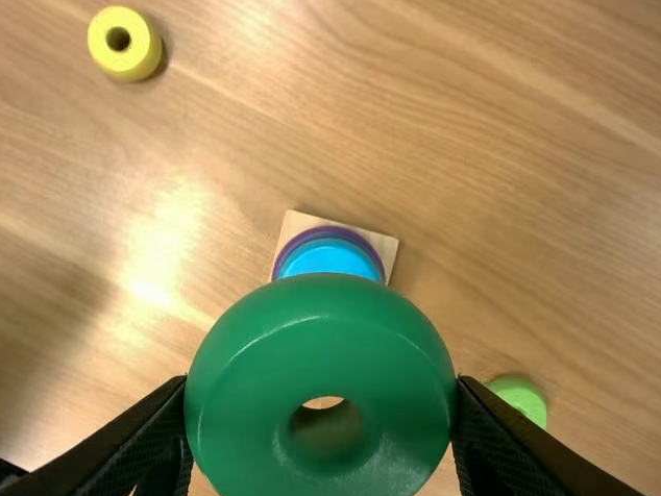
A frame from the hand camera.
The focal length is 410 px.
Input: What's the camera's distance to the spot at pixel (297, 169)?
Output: 303 mm
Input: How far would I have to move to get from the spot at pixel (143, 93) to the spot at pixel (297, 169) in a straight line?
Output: 127 mm
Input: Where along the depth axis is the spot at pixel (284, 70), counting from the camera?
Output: 296 mm
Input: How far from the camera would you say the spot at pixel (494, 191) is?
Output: 306 mm
